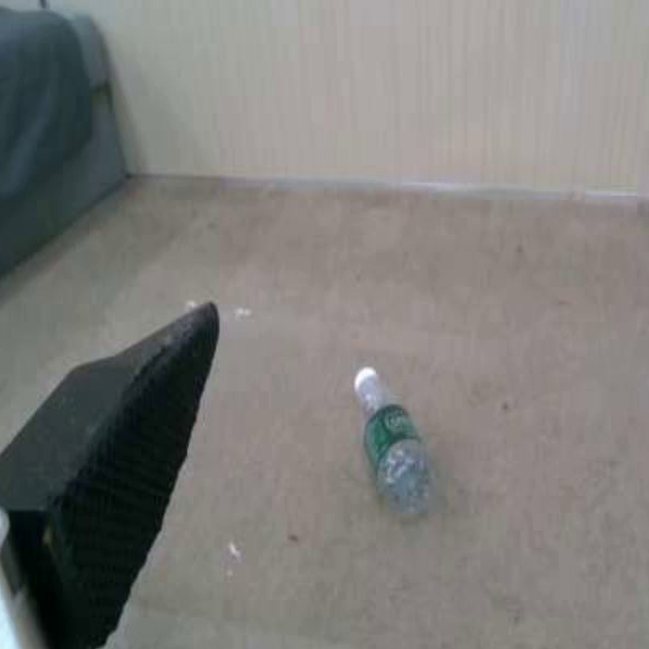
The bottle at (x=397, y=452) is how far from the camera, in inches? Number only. 20.4
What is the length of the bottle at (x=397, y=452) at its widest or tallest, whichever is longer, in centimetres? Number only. 16.5
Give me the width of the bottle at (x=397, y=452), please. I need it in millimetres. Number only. 53
